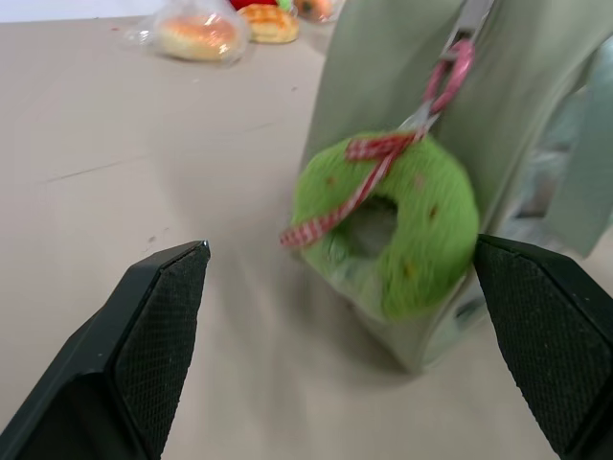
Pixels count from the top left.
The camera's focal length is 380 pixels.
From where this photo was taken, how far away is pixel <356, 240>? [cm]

12.8 centimetres

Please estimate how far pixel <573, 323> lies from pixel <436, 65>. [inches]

3.4 inches

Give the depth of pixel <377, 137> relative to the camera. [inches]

4.5 inches

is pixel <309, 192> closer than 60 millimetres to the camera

no

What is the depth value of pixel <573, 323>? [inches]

2.5 inches

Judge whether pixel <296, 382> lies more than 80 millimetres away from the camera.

yes

